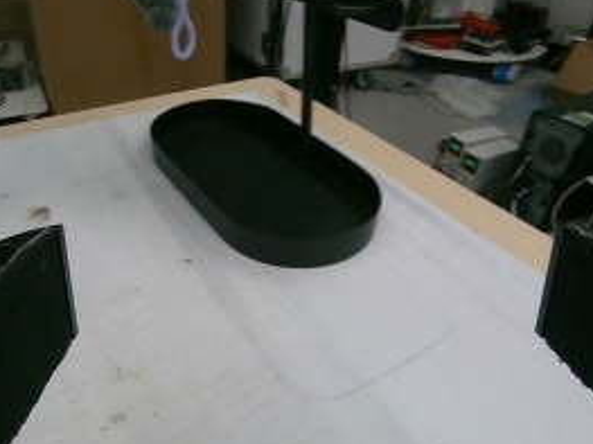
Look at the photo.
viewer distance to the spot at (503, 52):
2.721 meters.
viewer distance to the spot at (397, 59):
2.777 meters.
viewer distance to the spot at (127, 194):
0.469 meters.
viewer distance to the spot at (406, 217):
0.475 meters.
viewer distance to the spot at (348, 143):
0.632 meters.
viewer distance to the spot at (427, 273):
0.411 meters.
